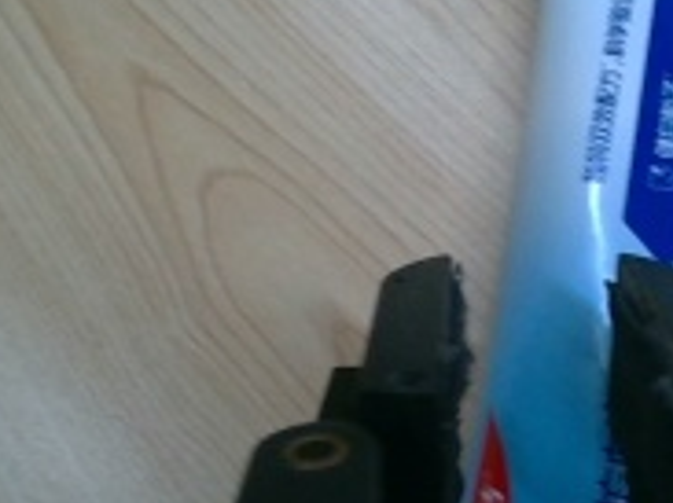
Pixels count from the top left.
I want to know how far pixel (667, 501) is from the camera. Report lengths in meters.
Approx. 0.074 m.
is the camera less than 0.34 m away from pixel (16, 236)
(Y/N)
Y.
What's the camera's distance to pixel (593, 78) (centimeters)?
Approx. 13.1 cm.
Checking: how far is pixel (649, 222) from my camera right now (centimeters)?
Approx. 12.2 cm.
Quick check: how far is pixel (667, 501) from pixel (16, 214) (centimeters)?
Approx. 14.9 cm.
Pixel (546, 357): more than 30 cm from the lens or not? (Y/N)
N.
